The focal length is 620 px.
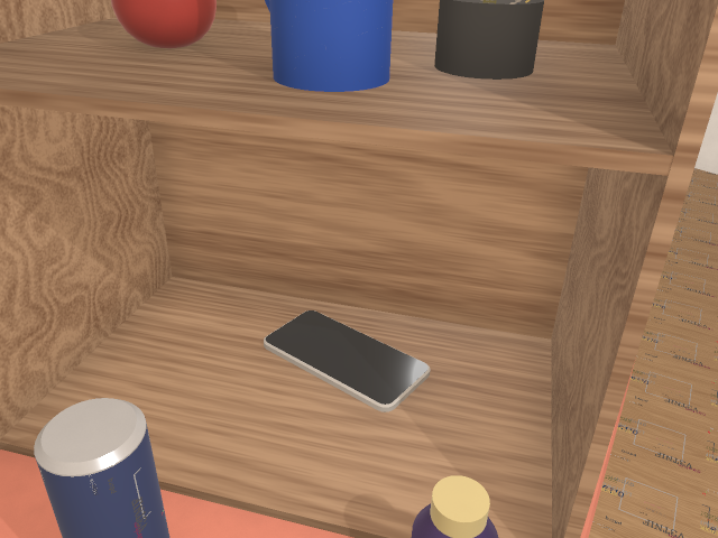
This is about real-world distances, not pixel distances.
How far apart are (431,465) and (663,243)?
0.261 meters

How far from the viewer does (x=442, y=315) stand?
24.25 inches

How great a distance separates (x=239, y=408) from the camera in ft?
1.655

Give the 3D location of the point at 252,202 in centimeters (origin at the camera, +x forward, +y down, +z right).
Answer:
(61.0, -6.6, -10.5)

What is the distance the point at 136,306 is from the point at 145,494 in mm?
333

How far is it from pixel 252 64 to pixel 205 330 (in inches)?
11.86

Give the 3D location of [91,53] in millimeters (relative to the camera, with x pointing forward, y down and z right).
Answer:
(394, -139, -172)

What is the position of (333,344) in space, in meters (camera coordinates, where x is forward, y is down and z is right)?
(0.568, 0.070, -0.023)

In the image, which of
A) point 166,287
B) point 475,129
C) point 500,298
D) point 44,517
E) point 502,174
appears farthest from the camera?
point 166,287

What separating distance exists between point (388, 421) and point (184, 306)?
26.0 centimetres

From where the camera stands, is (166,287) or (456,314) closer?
(456,314)

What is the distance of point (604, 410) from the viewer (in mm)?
310

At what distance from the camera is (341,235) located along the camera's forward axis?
23.70 inches

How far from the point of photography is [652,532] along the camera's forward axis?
1.384m

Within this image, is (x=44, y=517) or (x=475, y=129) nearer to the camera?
(x=475, y=129)

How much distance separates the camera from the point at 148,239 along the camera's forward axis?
2.058 ft

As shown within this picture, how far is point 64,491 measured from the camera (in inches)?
11.65

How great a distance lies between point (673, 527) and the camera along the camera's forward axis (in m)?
1.398

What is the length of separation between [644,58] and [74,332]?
48.2cm

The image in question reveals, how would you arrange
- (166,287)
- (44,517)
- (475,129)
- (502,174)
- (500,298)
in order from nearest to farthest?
(475,129) < (44,517) < (502,174) < (500,298) < (166,287)

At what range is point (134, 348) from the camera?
57.1 centimetres

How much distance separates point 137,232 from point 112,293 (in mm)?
65

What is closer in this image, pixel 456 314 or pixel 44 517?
pixel 44 517
